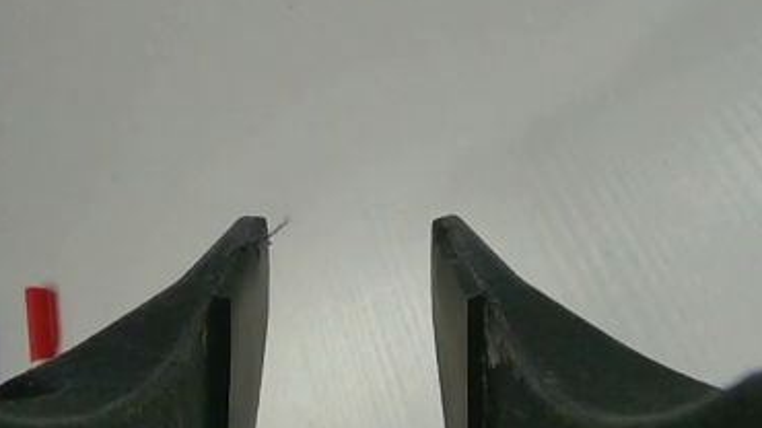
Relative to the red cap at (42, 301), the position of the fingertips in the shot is higher.
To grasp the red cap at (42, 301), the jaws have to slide left.
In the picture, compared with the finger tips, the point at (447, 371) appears lower.
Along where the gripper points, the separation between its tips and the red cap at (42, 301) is 121 mm.
